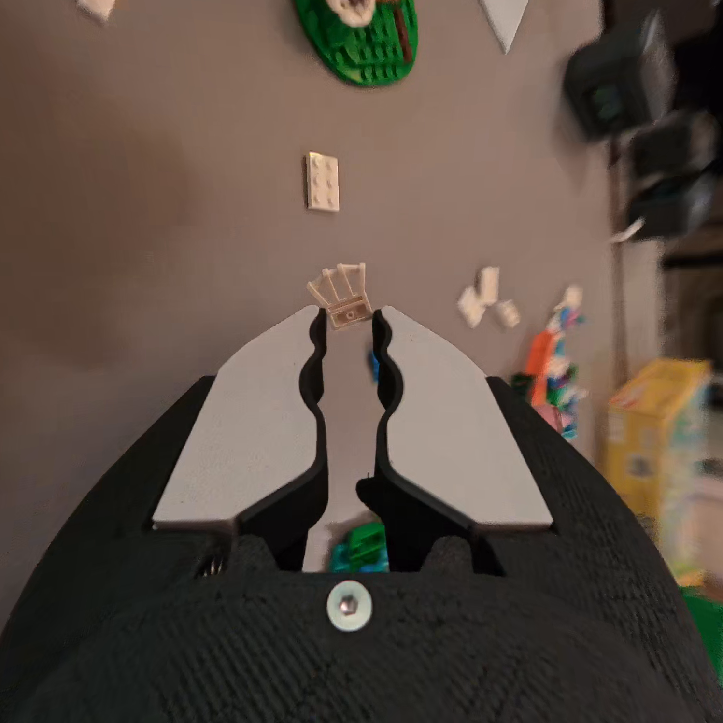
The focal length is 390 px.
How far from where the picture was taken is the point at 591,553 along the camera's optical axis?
0.205 ft

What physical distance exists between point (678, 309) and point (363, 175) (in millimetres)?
4280

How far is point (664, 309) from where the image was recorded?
3257mm

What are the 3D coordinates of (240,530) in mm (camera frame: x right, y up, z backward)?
(-20, -27, -65)

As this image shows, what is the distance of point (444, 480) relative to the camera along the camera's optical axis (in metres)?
0.072

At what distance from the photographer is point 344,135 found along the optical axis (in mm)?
184

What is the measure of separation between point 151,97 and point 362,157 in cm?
9.9

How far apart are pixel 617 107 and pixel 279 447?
41.1 cm

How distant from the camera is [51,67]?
111 millimetres

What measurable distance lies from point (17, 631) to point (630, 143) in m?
0.595

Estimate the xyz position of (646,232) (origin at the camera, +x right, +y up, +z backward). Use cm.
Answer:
(32.7, 15.0, -44.8)

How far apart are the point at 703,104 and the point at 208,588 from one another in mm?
2006

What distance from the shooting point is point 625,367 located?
0.507 m

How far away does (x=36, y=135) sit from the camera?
0.112 meters

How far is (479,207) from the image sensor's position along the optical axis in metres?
0.264

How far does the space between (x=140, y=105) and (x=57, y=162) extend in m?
0.035

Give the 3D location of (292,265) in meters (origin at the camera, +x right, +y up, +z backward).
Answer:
(-0.032, 0.044, -0.174)

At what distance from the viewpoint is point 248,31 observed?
0.148 m
